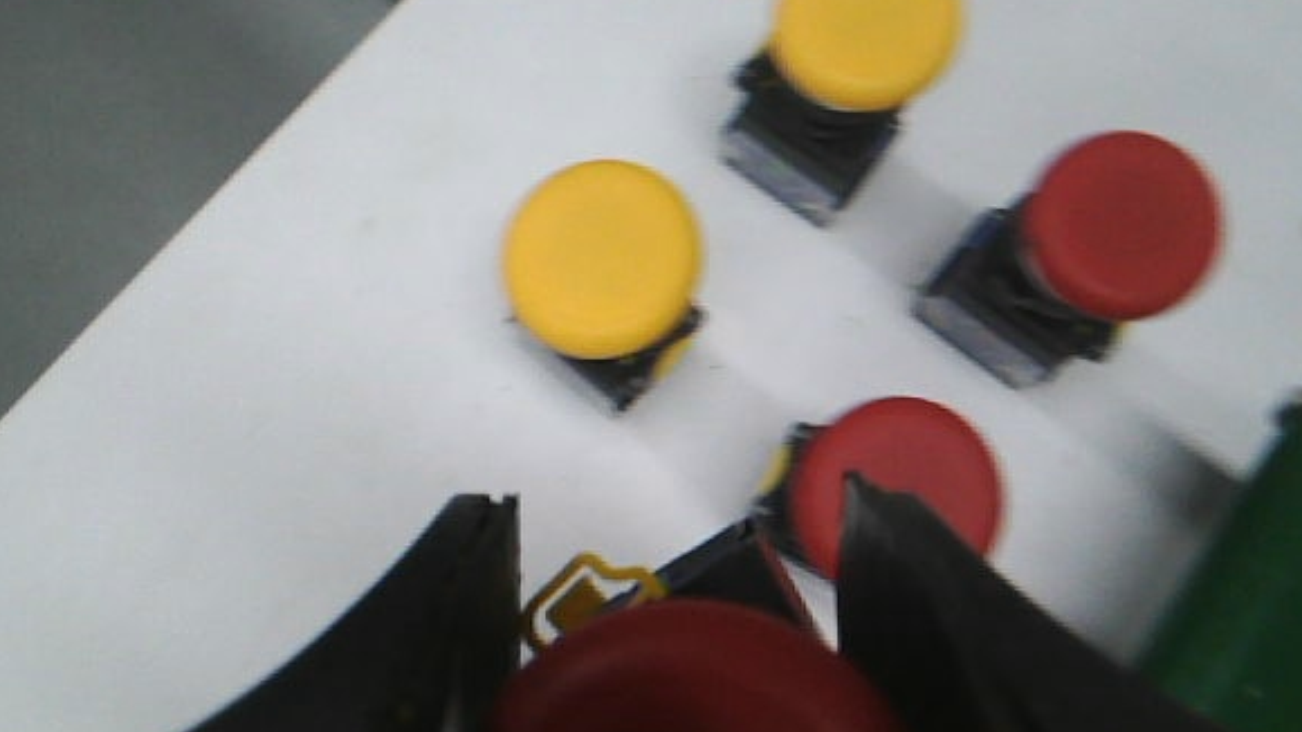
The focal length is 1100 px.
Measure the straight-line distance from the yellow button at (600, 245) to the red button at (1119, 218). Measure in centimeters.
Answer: 9.8 centimetres
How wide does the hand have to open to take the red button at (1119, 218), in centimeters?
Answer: 3.7 centimetres
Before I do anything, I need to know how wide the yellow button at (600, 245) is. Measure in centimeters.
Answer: 3.7 centimetres
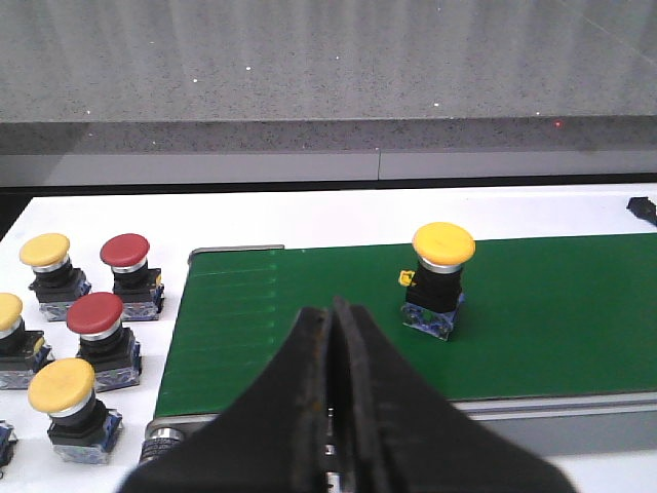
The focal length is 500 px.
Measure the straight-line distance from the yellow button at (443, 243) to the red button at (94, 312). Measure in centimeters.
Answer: 24.5 centimetres
